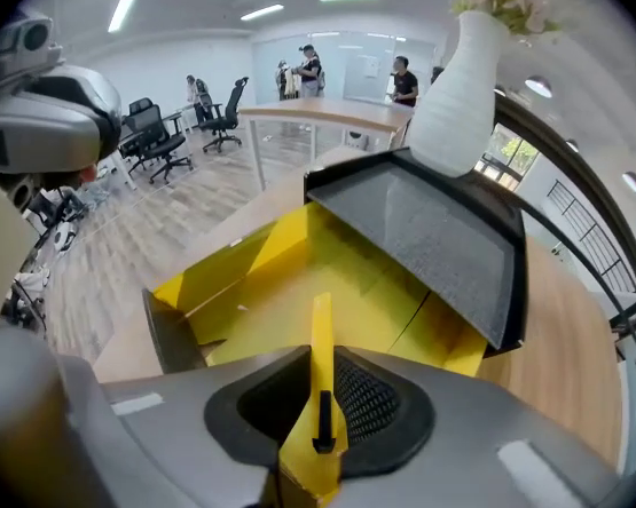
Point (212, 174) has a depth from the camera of 1854 mm.
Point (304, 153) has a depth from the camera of 2305 mm.
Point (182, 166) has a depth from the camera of 2027 mm.
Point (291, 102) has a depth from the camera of 1001 mm.
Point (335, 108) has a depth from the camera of 850 mm.
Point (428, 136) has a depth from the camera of 163 mm.
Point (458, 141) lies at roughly 140 mm from the camera.
